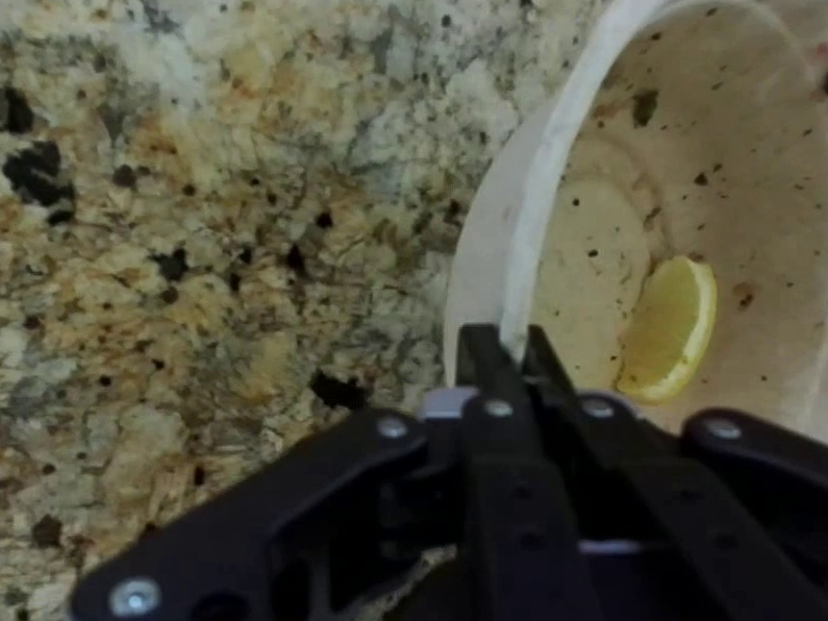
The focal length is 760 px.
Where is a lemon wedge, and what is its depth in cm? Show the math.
Location: (671, 330)
Edge pixels: (631, 317), (707, 346)
Size in pixels = √((707 - 631)² + (346 - 317)²) = 81 px
True size ≈ 2.8 cm
Distance = focal length · true size / size in pixels = 760 · 2.8 / 81 = 26.3 cm
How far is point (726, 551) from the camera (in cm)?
8.6
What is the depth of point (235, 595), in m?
0.088
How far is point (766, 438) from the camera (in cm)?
11.9
